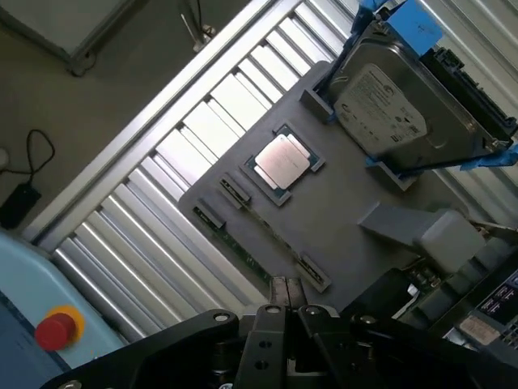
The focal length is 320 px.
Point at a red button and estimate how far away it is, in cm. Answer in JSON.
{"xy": [54, 332], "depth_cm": 27.2}
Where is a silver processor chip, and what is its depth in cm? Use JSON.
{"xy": [283, 161], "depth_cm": 30.3}
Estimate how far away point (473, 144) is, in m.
0.180
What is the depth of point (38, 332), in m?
0.271
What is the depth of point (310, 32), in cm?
32.5
